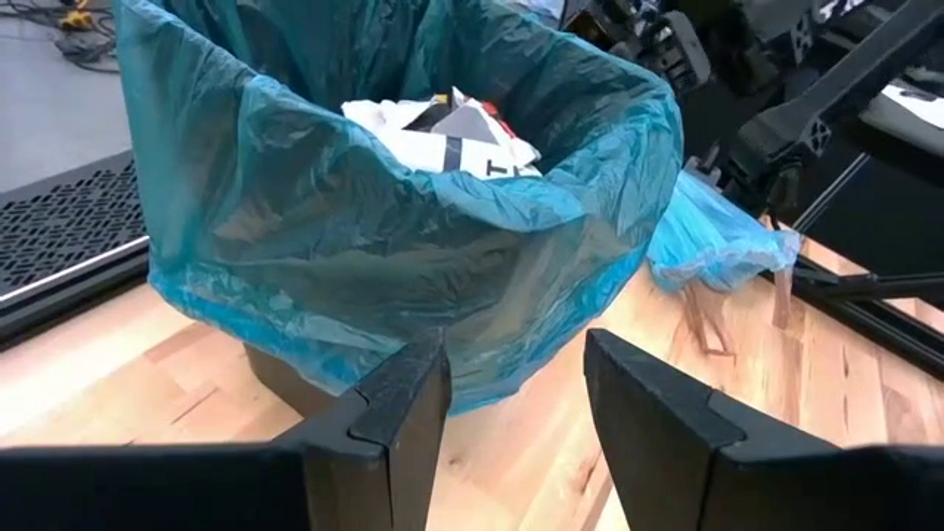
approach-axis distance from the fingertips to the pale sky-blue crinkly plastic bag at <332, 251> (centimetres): 5.2
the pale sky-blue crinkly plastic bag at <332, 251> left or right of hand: left
